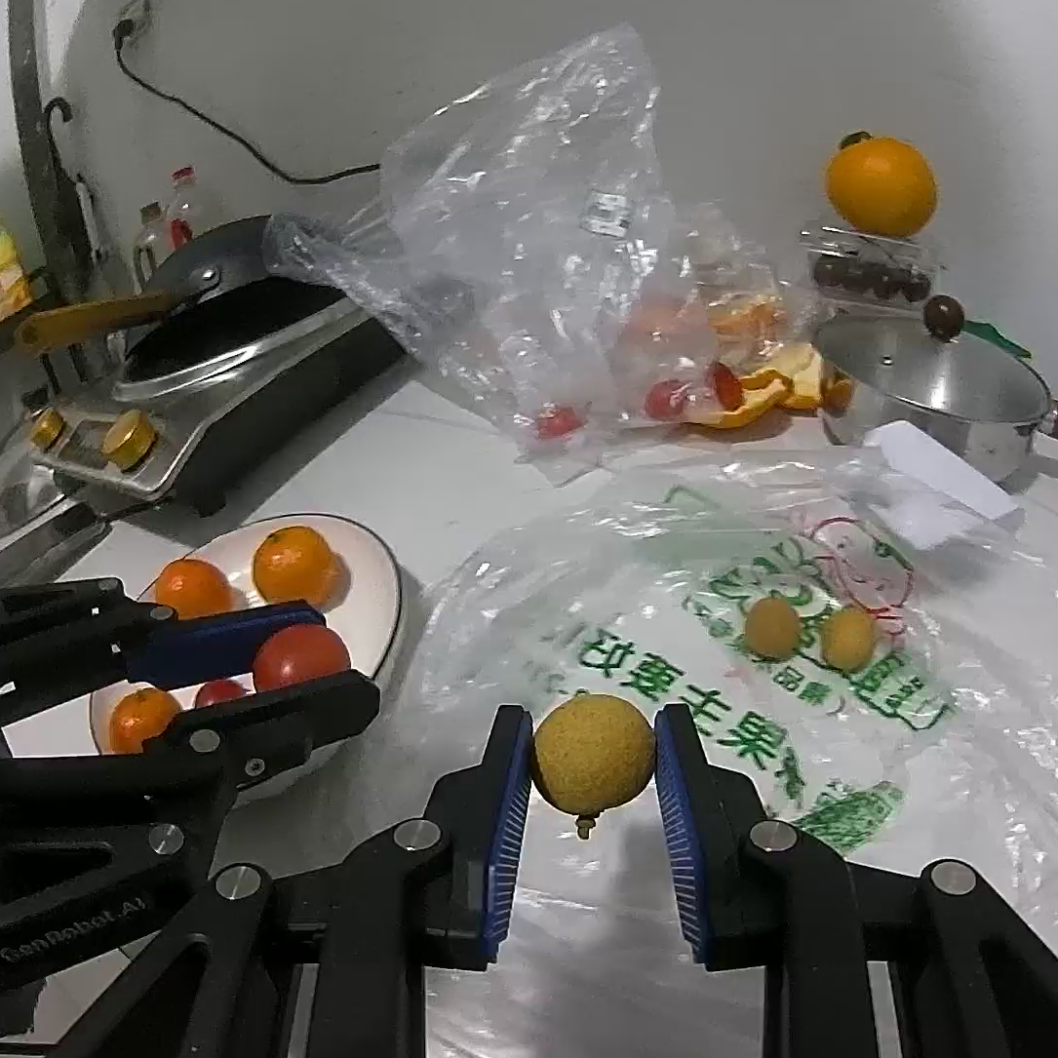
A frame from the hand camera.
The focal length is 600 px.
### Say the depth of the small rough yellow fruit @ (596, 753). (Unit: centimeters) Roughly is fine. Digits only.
11

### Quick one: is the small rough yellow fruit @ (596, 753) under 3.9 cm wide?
yes

